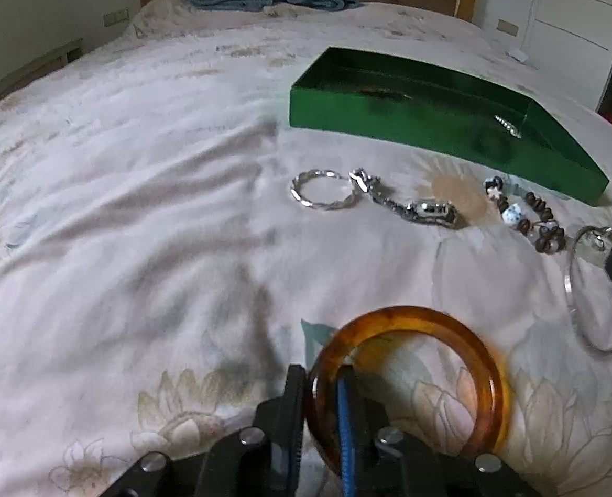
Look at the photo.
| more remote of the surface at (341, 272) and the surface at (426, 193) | the surface at (426, 193) |
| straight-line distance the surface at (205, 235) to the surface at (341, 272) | 2.8 inches |
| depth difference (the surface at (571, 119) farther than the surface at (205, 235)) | 10.7 inches |
